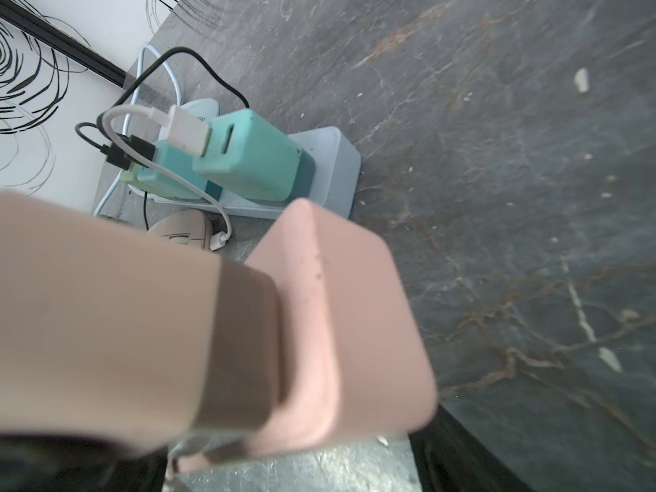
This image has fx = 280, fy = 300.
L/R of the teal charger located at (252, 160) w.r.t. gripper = left
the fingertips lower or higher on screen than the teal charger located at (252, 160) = lower
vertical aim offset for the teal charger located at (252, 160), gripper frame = up 6.6 cm
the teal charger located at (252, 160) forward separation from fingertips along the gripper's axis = 5.2 cm
